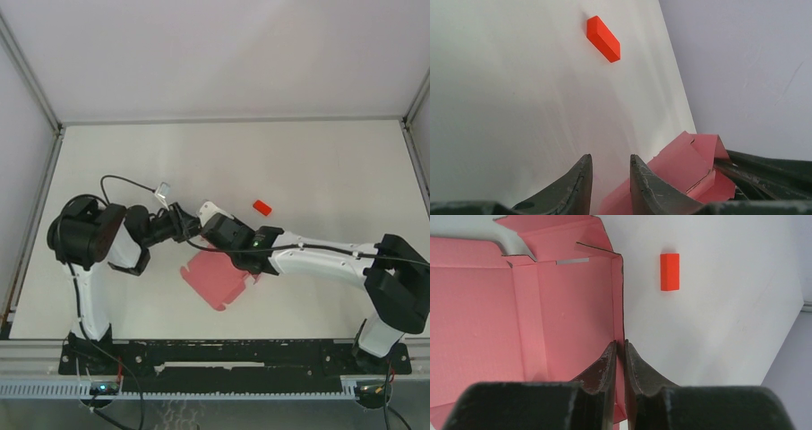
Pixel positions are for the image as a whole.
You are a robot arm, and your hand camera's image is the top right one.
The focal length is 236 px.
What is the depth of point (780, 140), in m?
0.724
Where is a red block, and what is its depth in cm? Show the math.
Position in the image: (603, 38)
Opposite edges: (586, 19), (619, 60)
Size in pixels = √((619 − 586)² + (60 − 19)²) = 53 px
Real size ≈ 5.6 cm
Depth = focal length × real size ÷ size in pixels = 236 × 5.6 ÷ 53 = 24.9 cm
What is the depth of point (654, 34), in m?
0.509
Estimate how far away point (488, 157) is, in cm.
12.1
